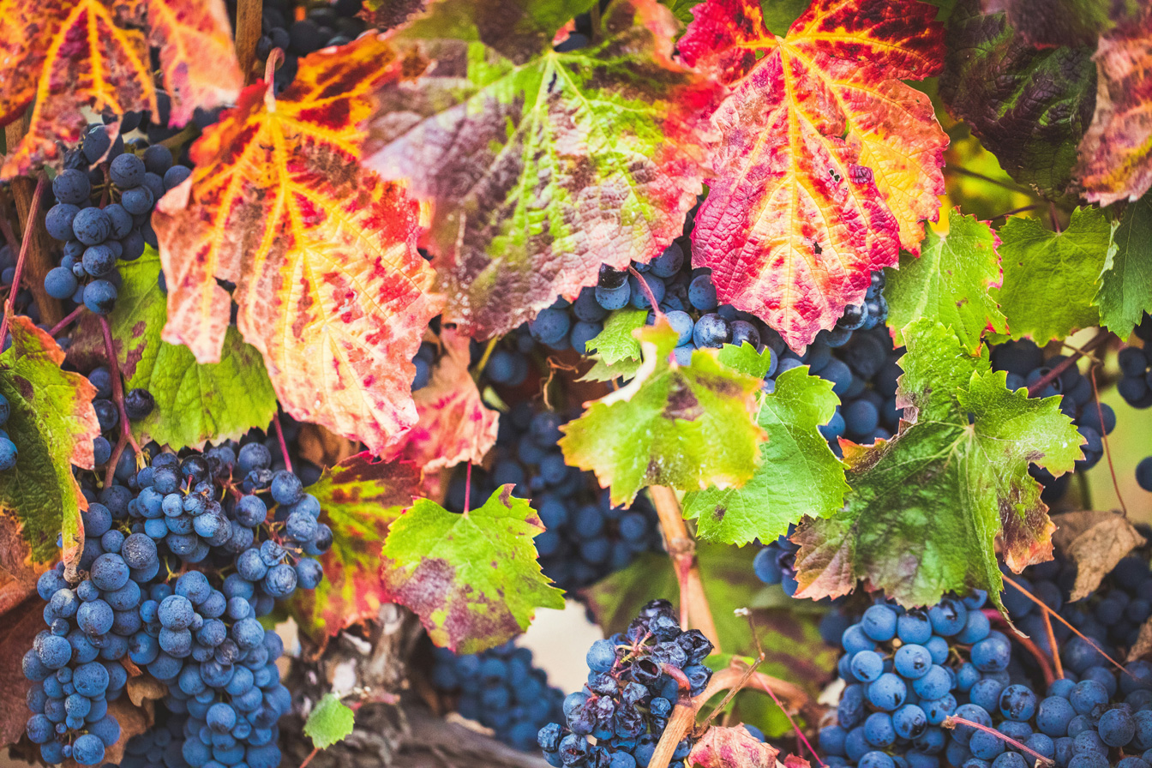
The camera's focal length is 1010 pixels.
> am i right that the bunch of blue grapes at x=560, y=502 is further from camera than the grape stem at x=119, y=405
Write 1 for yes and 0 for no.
1
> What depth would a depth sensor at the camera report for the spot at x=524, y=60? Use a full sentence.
Measured from the camera, the spot at x=524, y=60 is 30.6cm away.
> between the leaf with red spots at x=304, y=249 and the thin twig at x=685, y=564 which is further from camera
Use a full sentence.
Of the leaf with red spots at x=304, y=249 and the thin twig at x=685, y=564, the more remote from the camera is the thin twig.
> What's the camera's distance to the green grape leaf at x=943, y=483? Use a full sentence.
Looking through the camera, the green grape leaf at x=943, y=483 is about 37.4cm away.
